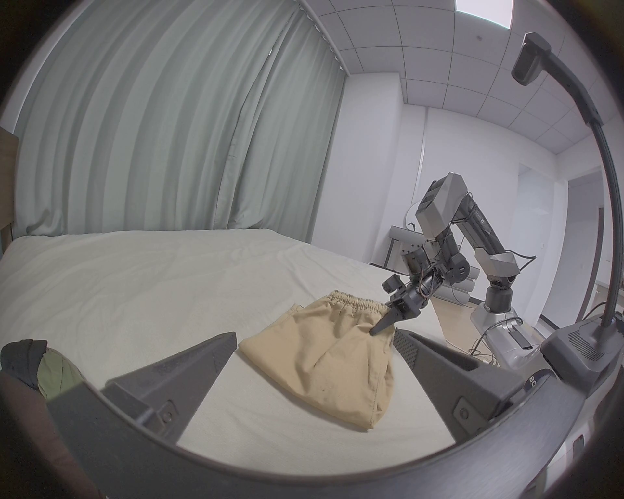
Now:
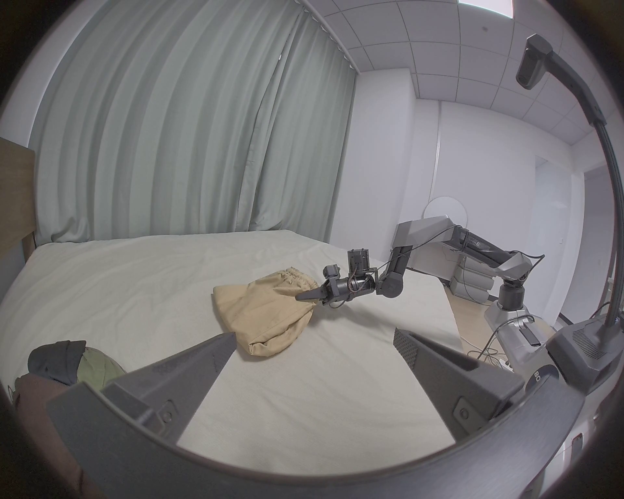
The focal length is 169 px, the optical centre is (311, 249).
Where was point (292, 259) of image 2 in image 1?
[270, 259]
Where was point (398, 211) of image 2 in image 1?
[380, 214]
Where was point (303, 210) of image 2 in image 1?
[284, 209]
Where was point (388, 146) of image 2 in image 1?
[373, 149]
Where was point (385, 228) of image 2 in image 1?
[368, 230]
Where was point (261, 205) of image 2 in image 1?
[241, 202]
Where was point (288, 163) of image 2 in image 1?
[271, 160]
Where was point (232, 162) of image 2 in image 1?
[212, 156]
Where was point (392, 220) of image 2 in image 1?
[374, 222]
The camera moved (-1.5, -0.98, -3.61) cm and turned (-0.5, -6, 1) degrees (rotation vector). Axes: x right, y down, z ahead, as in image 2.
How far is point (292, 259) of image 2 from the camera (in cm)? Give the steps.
Same point in image 1: (270, 259)
Lens distortion: small
Corrected for the turn = (270, 259) rotated by (0.5, 6, -1) degrees = (289, 258)
Shift in x = 289 - 292 = -3 px, too small to triangulate
Depth by eye ≈ 86.3 cm
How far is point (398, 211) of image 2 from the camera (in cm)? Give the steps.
Same point in image 1: (380, 214)
Lens distortion: too large to triangulate
Depth by eye ≈ 220.4 cm
